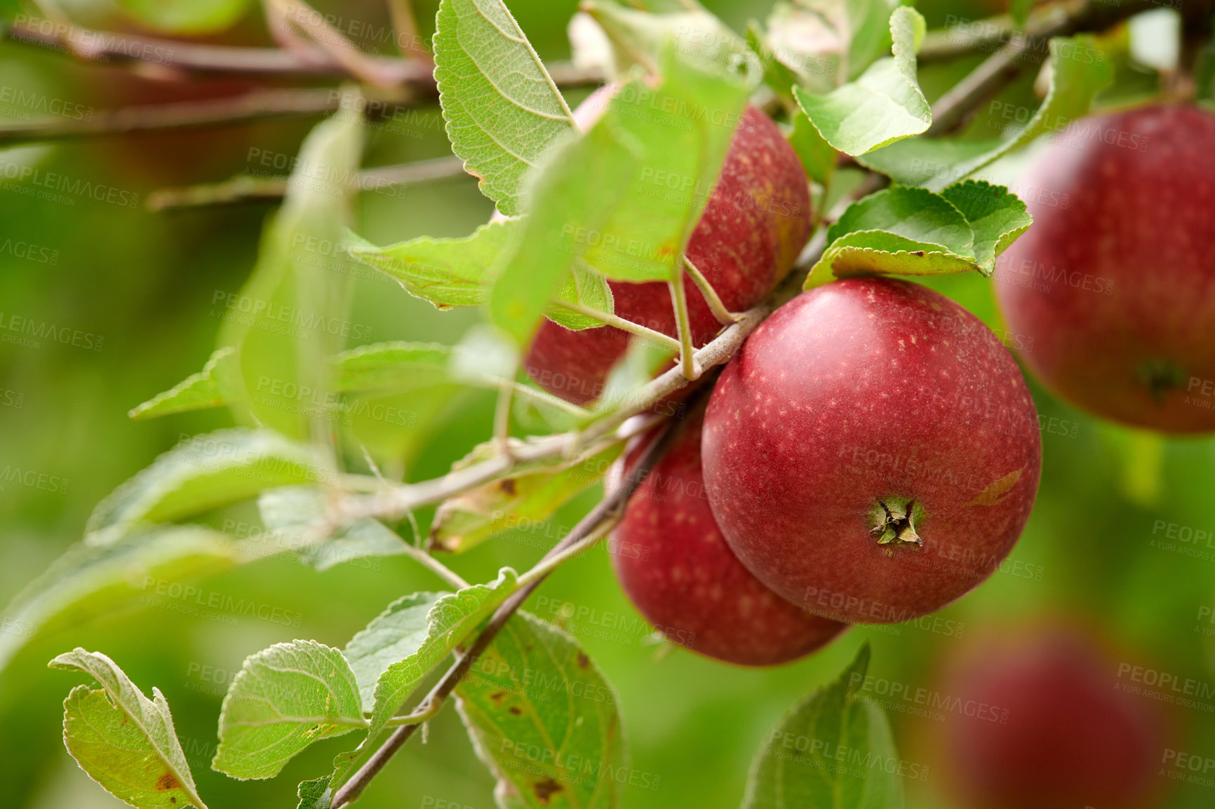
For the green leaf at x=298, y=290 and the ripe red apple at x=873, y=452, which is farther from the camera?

The ripe red apple.

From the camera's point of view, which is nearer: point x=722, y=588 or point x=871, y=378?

Point x=871, y=378.

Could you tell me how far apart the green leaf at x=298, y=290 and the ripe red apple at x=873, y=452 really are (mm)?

~114 millimetres.

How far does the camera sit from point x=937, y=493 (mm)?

~308 millimetres.

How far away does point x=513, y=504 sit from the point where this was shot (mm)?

~374 millimetres.

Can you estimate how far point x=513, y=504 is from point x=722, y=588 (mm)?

~53 millimetres.

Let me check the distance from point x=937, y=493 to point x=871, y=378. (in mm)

~27 millimetres.

